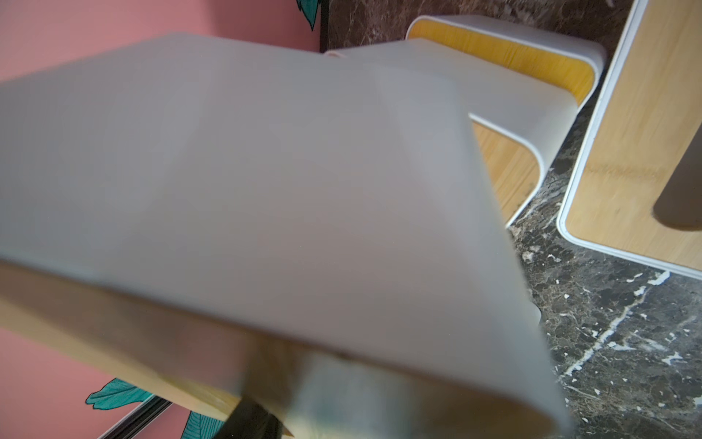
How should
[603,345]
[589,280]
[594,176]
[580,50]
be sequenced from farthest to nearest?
1. [603,345]
2. [589,280]
3. [594,176]
4. [580,50]

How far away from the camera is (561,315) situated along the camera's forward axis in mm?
311

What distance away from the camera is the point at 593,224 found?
196 millimetres

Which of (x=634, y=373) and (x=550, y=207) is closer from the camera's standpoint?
(x=550, y=207)

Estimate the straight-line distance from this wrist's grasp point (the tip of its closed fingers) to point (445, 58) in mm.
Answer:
174

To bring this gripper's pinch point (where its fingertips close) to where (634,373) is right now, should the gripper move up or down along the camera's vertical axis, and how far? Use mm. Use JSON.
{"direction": "down", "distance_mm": 108}

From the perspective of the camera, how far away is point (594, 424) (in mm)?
351

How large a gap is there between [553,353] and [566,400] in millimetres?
86

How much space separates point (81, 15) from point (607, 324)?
23.61 inches

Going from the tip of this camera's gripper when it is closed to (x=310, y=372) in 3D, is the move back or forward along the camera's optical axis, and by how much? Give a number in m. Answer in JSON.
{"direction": "back", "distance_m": 0.045}

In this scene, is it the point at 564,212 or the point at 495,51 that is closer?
the point at 495,51

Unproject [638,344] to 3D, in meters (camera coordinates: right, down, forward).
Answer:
(0.317, 0.120, 0.266)

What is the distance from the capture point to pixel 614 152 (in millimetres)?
170

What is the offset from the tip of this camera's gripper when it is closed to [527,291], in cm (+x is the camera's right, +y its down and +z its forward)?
(23.9, 3.1, 23.2)

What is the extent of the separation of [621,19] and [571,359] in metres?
0.358

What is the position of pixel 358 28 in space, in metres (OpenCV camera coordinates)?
(0.014, -0.239, 0.319)

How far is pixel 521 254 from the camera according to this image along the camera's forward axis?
0.310 meters

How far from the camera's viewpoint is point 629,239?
18.5 cm

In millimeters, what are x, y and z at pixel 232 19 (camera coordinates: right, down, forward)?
(-137, -231, 294)

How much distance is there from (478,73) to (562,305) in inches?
11.91

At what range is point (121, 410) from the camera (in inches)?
21.34

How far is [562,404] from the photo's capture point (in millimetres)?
370

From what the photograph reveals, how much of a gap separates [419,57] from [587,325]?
0.349 metres

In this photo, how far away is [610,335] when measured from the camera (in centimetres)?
28.2

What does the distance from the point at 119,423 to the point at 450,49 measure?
884mm

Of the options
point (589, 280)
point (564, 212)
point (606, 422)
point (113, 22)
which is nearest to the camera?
point (564, 212)

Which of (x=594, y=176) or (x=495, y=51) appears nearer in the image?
(x=495, y=51)
